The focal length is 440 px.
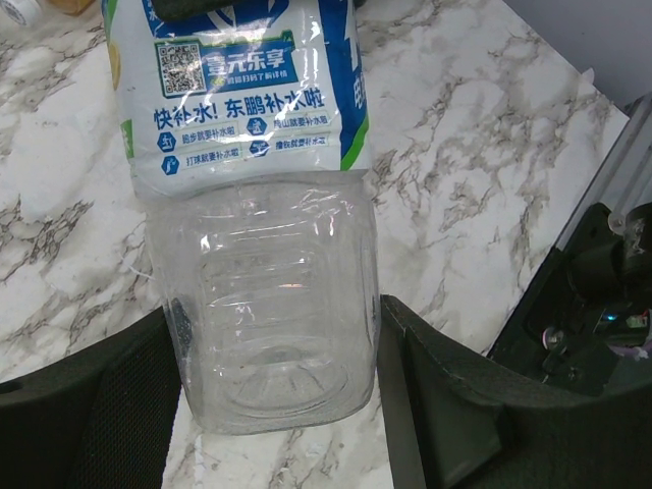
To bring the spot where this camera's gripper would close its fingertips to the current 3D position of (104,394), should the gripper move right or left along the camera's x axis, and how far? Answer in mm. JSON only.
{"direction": "left", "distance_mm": 24}

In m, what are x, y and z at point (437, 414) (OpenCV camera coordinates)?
(0.021, 0.032, 0.083)

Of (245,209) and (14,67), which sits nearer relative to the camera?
(245,209)

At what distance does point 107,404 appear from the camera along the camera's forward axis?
7.6 cm

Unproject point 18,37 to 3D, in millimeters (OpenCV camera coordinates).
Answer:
(-285, -192, 393)

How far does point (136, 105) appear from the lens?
0.331 feet

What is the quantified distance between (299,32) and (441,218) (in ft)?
1.32

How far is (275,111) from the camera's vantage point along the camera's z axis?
4.08 inches

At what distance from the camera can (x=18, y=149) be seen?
1.209 ft

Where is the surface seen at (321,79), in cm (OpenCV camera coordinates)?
(-0.1, -3.9, 10.5)

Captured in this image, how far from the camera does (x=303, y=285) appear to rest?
0.390ft

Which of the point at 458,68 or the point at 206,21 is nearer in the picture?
the point at 206,21

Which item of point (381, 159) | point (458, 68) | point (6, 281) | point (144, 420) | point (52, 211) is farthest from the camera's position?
point (458, 68)

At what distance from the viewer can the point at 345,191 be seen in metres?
0.12

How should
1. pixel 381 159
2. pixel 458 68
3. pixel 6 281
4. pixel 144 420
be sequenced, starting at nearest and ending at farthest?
pixel 144 420 < pixel 6 281 < pixel 381 159 < pixel 458 68

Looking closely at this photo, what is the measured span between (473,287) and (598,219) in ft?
0.66

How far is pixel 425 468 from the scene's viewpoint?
90 millimetres

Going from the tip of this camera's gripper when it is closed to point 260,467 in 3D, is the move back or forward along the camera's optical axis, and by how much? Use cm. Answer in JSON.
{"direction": "forward", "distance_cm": 21.5}

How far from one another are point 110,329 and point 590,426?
376 mm

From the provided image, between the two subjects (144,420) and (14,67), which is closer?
(144,420)

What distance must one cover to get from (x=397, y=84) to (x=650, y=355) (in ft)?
1.39

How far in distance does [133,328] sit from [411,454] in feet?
0.24

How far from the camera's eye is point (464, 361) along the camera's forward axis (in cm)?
9.1

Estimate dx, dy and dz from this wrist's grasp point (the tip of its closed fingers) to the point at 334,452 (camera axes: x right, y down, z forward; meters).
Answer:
(0.022, 0.163, 0.236)

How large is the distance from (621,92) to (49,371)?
77.5cm

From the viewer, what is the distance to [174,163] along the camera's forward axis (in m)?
0.10

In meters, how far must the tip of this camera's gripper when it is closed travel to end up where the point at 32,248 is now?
0.31
